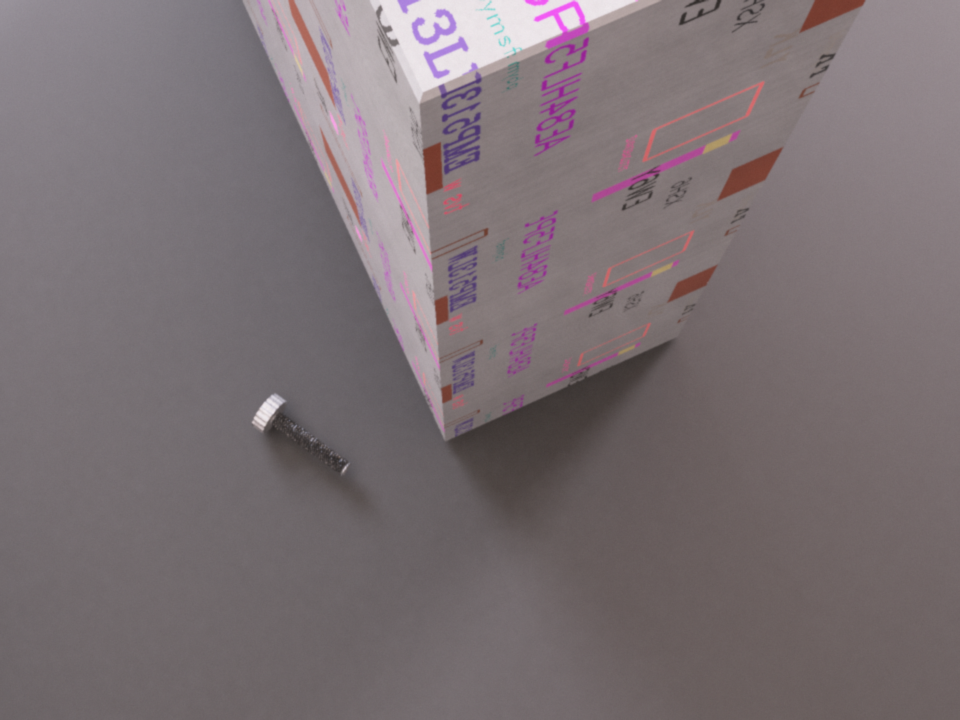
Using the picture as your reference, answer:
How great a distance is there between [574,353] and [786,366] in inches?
2.66

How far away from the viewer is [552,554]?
0.387 metres

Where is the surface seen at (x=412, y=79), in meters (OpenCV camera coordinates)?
(-0.007, -0.030, 0.176)

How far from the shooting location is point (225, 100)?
1.349ft

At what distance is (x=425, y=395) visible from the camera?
1.275 ft

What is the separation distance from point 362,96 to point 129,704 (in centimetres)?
20.1

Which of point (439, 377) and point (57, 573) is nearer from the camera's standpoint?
point (439, 377)

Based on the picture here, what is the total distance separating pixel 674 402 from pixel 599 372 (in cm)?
2.0

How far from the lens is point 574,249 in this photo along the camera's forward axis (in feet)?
0.878

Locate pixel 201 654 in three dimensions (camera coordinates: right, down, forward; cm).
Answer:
(-6.6, 7.0, 38.1)

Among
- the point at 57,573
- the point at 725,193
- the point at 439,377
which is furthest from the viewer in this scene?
the point at 57,573

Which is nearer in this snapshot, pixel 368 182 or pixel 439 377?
pixel 368 182

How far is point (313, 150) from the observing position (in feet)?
1.309

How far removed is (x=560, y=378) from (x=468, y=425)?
2.5 centimetres

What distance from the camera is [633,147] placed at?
0.227 metres

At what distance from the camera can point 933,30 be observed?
417mm

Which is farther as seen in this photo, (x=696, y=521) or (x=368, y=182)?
(x=696, y=521)

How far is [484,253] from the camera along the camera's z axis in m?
0.245

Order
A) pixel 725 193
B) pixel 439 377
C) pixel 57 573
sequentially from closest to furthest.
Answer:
1. pixel 725 193
2. pixel 439 377
3. pixel 57 573

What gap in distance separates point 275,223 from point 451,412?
0.257 ft

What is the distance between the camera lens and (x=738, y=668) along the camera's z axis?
15.03 inches

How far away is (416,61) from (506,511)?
0.738 ft

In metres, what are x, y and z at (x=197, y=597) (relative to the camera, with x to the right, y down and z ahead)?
(-0.067, 0.056, 0.384)
